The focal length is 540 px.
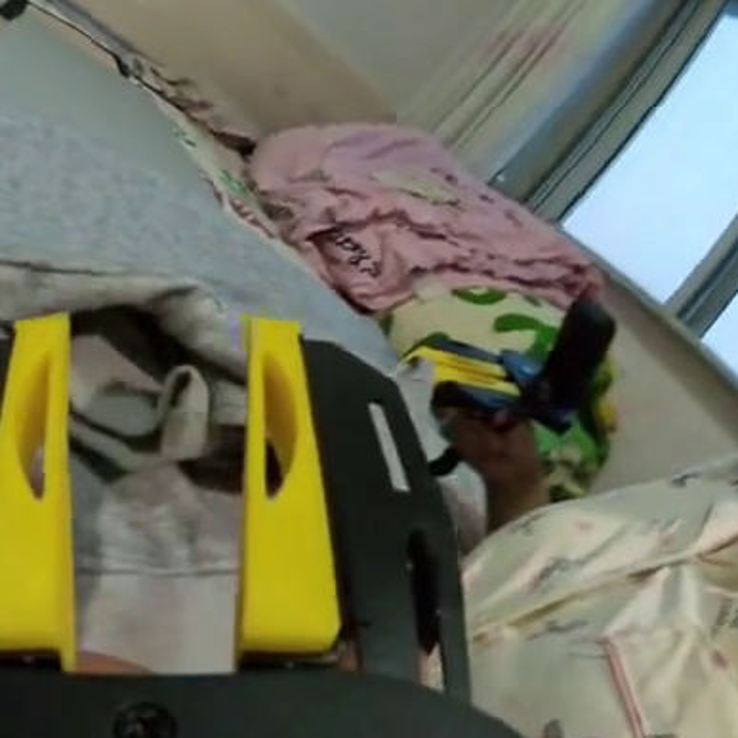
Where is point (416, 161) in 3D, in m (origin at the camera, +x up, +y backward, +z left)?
(0.712, -1.851, -0.198)

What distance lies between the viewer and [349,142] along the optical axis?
5.825ft

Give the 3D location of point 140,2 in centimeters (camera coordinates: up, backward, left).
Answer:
(174.4, -200.0, 95.3)

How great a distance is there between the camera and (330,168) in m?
1.51

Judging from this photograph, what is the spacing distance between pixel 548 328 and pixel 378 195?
560 mm

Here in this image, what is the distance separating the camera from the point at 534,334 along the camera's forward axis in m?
1.27

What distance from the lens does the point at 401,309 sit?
131.7 centimetres

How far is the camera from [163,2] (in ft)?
6.72

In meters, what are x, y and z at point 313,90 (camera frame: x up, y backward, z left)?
(1.447, -2.613, 0.213)

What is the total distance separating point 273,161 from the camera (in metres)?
1.64

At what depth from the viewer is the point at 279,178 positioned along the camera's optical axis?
1.56 metres

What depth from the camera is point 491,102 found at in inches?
95.73

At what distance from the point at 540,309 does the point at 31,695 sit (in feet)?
4.61

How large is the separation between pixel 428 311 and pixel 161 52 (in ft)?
6.46

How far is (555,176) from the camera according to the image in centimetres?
259.8
